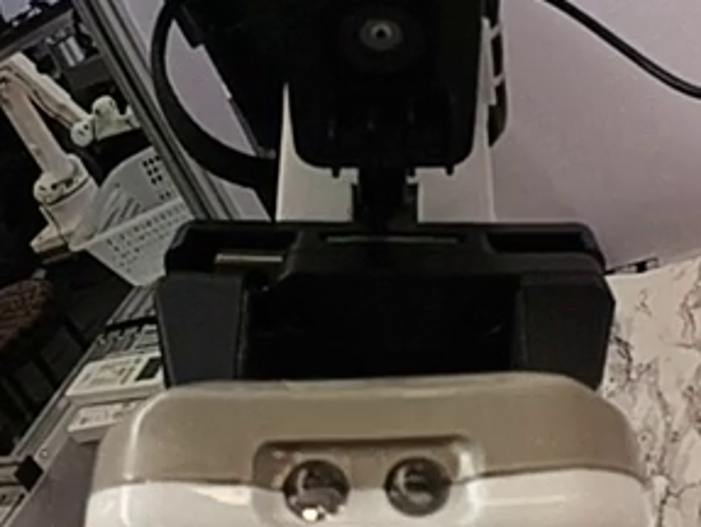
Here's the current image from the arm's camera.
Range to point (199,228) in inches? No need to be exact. 8
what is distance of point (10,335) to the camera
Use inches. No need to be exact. 63
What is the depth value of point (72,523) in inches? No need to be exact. 28
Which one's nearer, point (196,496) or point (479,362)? point (196,496)
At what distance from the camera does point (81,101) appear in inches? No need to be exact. 51
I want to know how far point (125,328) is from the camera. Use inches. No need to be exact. 41
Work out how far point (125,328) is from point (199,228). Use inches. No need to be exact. 35
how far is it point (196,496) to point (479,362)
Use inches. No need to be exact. 5
